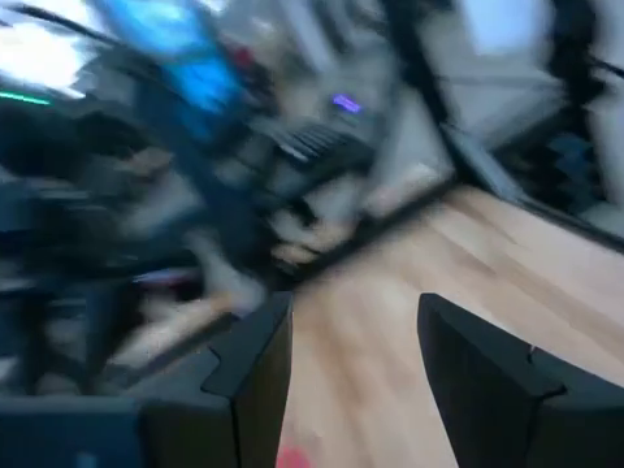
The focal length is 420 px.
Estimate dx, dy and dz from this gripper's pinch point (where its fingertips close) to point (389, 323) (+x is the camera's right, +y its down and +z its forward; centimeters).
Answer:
(7.7, 8.2, 37.0)

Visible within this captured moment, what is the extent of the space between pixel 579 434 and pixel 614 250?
43.4 centimetres

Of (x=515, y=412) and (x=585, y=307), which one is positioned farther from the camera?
(x=585, y=307)

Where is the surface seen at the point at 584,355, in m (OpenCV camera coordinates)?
(0.220, 0.098, 0.333)

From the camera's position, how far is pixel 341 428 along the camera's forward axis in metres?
0.398

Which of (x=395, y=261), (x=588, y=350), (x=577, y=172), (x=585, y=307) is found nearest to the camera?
(x=588, y=350)

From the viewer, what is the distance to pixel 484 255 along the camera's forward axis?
489mm

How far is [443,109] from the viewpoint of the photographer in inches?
25.70

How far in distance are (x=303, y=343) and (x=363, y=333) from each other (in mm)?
85

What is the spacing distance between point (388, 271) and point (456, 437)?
1.583ft

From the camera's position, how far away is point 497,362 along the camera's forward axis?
69 mm

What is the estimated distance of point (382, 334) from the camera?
1.545 feet

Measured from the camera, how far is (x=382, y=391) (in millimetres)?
407

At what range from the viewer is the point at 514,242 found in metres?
0.481

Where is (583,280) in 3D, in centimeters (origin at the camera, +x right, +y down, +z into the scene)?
(25.6, 4.4, 39.0)

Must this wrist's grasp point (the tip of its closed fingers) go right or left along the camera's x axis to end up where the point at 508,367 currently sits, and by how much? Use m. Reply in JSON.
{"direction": "right", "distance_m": 0.020}

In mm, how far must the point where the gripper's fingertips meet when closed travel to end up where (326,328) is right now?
432

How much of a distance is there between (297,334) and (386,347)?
14.2cm

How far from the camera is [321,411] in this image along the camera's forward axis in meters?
0.426

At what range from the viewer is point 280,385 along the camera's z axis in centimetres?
8.9

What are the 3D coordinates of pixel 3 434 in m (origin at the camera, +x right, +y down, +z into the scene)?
(-0.026, 0.017, 0.036)

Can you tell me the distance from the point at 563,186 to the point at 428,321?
0.765m

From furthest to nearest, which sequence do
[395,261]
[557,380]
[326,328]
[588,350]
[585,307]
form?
[395,261]
[326,328]
[585,307]
[588,350]
[557,380]

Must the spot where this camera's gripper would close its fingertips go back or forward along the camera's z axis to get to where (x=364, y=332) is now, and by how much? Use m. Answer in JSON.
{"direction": "forward", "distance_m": 0.379}

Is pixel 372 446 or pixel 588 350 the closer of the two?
pixel 588 350

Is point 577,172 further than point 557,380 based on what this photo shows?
Yes
